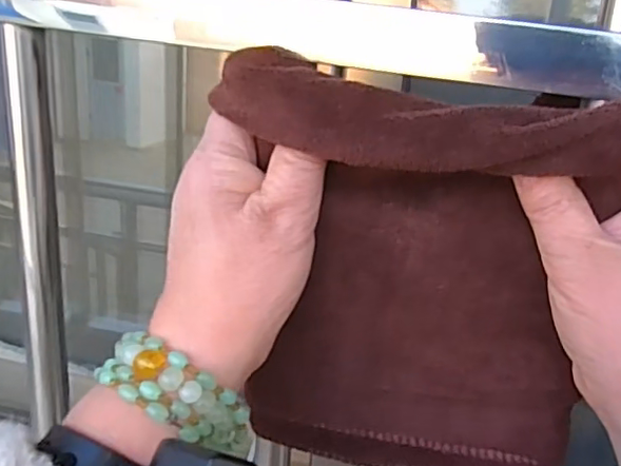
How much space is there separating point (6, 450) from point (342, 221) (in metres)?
0.14

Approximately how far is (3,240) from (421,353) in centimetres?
73.5

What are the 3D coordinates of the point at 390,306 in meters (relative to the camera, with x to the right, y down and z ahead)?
(0.035, 0.031, 0.250)

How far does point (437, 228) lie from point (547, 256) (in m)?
0.05

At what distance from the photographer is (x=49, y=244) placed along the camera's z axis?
322 millimetres

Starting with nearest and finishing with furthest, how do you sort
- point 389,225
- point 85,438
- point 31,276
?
1. point 85,438
2. point 389,225
3. point 31,276

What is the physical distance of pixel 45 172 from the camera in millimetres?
309

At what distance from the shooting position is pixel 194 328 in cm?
22.8

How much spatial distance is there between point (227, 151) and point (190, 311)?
0.07m

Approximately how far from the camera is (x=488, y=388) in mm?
251

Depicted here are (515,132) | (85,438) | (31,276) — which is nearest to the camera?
(515,132)

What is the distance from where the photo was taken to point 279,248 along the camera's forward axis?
9.12 inches

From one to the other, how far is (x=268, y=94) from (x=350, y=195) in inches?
2.06

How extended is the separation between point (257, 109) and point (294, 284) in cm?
7.0

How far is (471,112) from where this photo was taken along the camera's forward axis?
20.7cm

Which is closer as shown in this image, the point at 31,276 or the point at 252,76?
the point at 252,76

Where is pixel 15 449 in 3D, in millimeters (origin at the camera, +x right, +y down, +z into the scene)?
(-90, 67, 201)

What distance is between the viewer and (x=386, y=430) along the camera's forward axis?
272 mm

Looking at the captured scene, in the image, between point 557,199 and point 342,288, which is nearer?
point 557,199

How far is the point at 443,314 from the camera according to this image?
244 millimetres

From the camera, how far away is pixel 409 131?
0.681 ft

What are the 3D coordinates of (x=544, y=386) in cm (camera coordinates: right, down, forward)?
(10.1, 6.7, 24.2)

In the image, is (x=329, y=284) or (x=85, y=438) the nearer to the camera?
(x=85, y=438)
